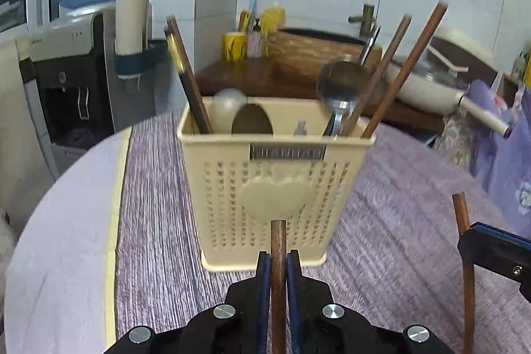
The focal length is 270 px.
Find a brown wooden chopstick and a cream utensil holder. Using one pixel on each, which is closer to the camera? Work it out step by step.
Brown wooden chopstick: pixel (460, 202), depth ≈ 13.0 cm
Cream utensil holder: pixel (244, 181), depth ≈ 19.7 cm
Compare the depths: 13.0 < 19.7
Closer to the camera: brown wooden chopstick
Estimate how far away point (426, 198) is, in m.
0.397
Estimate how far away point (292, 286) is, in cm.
9.3
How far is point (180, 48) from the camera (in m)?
0.184
